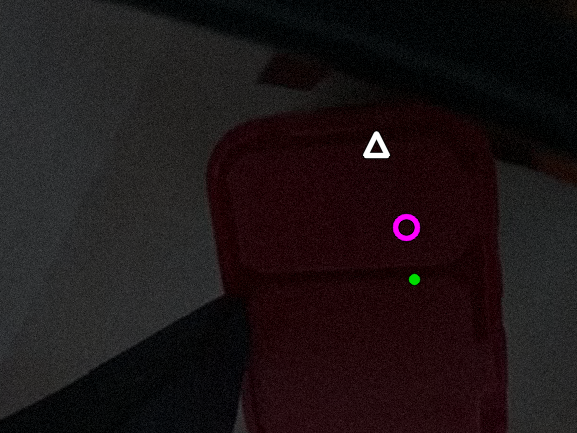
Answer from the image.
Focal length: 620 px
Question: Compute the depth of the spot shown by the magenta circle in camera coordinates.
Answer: 10.2 cm

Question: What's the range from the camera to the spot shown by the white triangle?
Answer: 10.0 cm

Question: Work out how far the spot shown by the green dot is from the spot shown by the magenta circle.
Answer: 0.9 cm

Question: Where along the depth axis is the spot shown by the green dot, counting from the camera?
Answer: 10.4 cm

